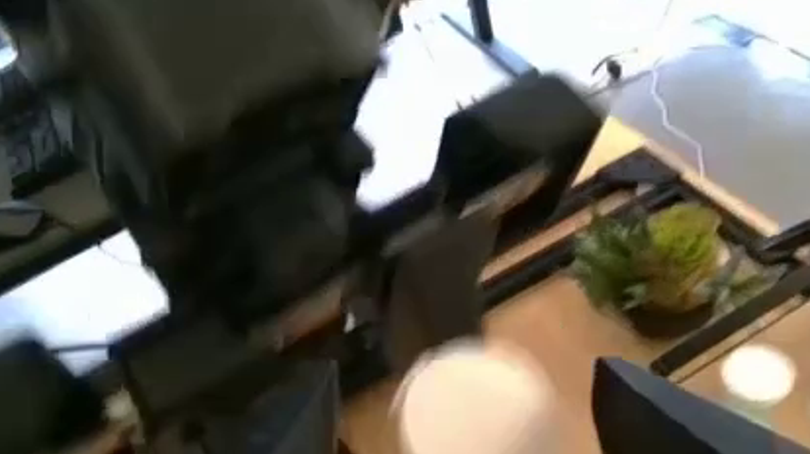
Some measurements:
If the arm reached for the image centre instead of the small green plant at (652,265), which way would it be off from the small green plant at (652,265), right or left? left
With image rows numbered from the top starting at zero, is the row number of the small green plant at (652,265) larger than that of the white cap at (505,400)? no
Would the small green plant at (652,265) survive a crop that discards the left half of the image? yes
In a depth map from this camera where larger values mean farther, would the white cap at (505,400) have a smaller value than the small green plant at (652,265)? yes
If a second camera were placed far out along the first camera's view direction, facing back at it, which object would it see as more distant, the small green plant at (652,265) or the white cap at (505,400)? the white cap
